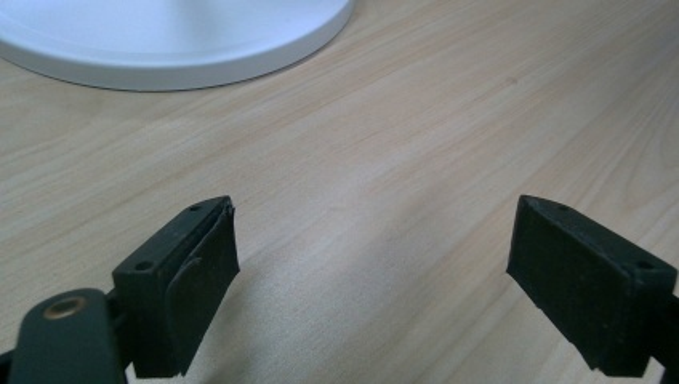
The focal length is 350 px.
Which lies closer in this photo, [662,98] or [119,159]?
[119,159]

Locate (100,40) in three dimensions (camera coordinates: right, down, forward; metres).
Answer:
(-0.103, -0.065, 0.148)

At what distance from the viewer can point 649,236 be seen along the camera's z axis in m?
0.146

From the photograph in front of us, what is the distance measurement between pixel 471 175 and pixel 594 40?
0.511ft

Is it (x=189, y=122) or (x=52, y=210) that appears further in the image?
(x=189, y=122)

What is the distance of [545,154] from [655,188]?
0.173 ft

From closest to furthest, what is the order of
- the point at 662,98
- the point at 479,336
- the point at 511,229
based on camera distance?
the point at 479,336
the point at 511,229
the point at 662,98

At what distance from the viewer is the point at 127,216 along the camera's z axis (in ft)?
0.400

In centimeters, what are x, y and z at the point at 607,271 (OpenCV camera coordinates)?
(4.9, 1.4, 6.3)

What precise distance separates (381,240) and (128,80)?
12.5cm

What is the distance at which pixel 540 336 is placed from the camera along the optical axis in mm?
118

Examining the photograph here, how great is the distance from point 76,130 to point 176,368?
0.390 feet

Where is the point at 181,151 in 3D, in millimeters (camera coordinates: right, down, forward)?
(-63, -16, 139)

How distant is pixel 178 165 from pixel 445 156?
0.112 meters

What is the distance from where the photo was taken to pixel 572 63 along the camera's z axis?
0.672 feet

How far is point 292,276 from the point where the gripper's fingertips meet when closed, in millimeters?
34

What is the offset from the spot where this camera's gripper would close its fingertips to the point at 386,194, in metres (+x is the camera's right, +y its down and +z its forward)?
(0.009, -0.007, 0.027)

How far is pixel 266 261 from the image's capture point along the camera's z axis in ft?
0.394

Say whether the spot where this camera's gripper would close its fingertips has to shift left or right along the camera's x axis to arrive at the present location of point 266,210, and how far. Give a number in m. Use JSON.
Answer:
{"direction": "left", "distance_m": 0.037}

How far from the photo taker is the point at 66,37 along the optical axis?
0.479 feet

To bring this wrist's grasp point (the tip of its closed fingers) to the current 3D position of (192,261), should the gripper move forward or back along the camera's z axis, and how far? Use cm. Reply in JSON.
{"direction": "back", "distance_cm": 4.3}

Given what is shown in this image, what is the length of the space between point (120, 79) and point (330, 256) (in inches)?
4.58

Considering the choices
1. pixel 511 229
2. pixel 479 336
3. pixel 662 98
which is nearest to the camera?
pixel 479 336

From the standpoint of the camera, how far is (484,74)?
18.9cm

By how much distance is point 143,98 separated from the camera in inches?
5.89

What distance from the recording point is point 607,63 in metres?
0.210

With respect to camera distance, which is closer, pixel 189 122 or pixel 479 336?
pixel 479 336
